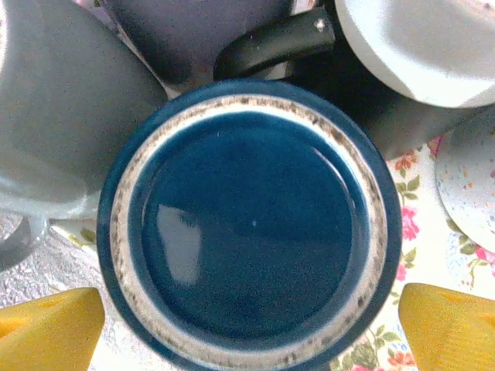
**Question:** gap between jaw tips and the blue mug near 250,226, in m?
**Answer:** Something like 0.029 m.

